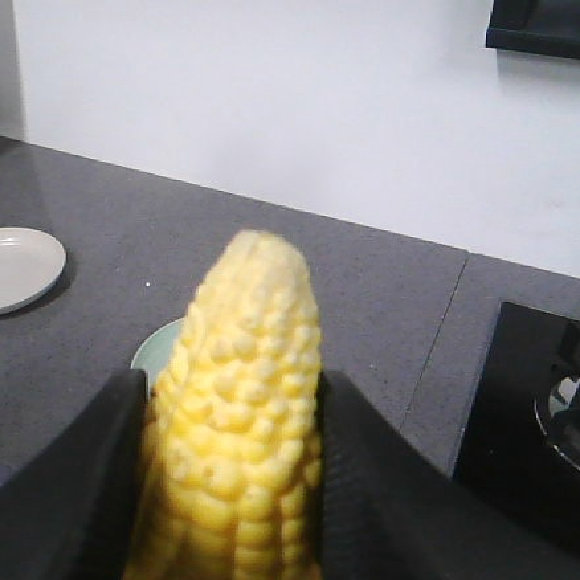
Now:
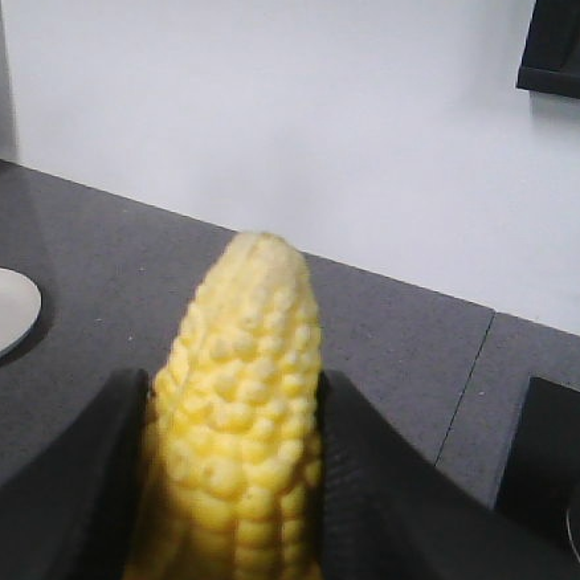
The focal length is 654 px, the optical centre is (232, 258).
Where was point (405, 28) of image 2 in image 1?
[386, 0]
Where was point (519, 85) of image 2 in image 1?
[488, 44]
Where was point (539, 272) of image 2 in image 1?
[507, 214]
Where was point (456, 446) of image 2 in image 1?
[440, 357]
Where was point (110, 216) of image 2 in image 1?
[117, 184]
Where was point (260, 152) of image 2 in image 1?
[256, 119]
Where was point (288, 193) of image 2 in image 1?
[282, 156]
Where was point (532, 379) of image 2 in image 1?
[503, 304]
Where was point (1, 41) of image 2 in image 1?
[10, 25]
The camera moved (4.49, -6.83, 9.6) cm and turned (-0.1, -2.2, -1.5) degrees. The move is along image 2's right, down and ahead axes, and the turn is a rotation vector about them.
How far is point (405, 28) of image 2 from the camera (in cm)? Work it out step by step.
Match in image 1: (386, 0)
Lens distortion: small
Corrected for the turn = (386, 0) rotated by (0.1, 2.2, 1.5) degrees = (420, 1)
Parallax in y = 1 − 28 = -27 px
Pixels from centre = 1 − 258 = -257 px
Depth = (focal length × move down − pixels from centre × move ahead) / parallax = (654 × (-6.83) − (-257) × 9.6) / (-27) = (-4466.82 − (-2467.2)) / (-27) = -1999.62 / (-27) = 74.1 cm
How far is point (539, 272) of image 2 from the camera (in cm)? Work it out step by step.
Match in image 1: (507, 214)
Lens distortion: small
Corrected for the turn = (507, 214) rotated by (0.1, 2.2, 1.5) degrees = (538, 220)
Parallax in y = 220 − 272 = -52 px
Pixels from centre = 220 − 258 = -38 px
Depth = (focal length × move down − pixels from centre × move ahead) / parallax = (654 × (-6.83) − (-38) × 9.6) / (-52) = (-4466.82 − (-364.8)) / (-52) = -4102.02 / (-52) = 78.9 cm
